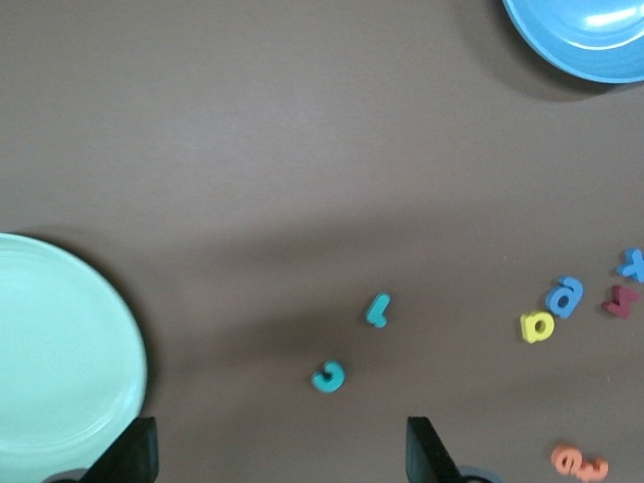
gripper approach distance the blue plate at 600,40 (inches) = 7
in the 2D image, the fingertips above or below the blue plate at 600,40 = below
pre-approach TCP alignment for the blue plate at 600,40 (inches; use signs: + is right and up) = [9, 9]
